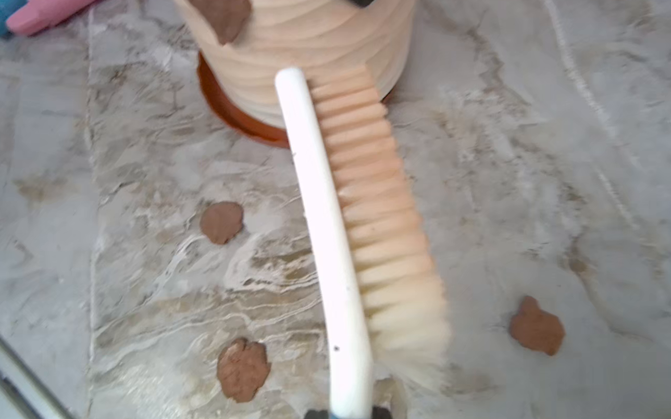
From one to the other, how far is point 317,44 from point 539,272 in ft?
0.796

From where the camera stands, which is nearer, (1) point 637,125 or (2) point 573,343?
(2) point 573,343

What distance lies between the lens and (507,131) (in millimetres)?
340

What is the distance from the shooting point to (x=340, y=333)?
8.0 cm

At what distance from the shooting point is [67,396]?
0.287 metres

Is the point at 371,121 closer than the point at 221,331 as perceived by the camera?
Yes

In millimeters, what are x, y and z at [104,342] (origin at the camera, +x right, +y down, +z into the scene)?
(-196, 106, 301)

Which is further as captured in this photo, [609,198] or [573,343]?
[609,198]

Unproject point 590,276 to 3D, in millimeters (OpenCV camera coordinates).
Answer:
(212, 52, 280)

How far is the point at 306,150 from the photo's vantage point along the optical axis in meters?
0.106

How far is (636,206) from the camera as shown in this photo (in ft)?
0.979

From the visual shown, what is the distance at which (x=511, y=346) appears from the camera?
0.871 ft

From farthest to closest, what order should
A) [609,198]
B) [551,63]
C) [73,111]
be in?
[73,111]
[551,63]
[609,198]

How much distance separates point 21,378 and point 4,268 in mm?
101

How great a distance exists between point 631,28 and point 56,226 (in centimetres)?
61.9

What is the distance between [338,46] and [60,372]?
1.087 feet

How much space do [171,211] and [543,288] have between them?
0.340m

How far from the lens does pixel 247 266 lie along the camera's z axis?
1.027 ft

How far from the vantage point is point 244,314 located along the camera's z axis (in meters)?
0.297

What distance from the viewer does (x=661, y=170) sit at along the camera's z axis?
30.8cm

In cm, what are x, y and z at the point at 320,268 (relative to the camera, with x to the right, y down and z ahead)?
(-0.4, 1.4, 8.9)

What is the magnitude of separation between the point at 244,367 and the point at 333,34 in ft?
0.792

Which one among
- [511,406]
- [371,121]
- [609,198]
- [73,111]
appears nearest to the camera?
[371,121]
